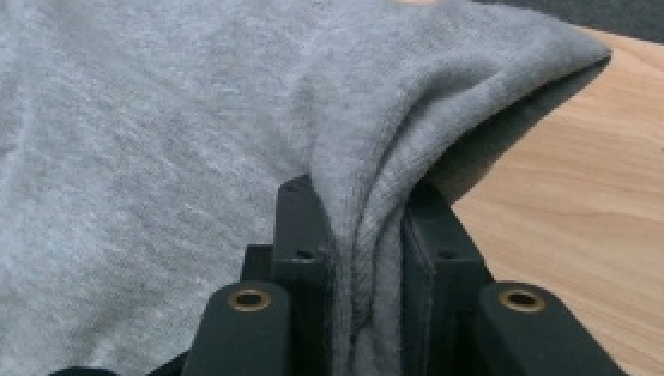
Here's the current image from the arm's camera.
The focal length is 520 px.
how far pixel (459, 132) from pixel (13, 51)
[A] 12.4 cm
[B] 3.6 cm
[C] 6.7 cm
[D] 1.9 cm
A
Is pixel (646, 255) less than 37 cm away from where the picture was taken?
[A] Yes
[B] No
A
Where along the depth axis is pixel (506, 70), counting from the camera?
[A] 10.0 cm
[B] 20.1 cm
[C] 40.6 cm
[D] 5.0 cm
A
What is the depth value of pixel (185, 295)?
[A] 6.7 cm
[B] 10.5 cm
B
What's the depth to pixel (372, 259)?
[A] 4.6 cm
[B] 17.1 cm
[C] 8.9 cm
C
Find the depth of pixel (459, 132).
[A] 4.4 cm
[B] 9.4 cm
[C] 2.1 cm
B
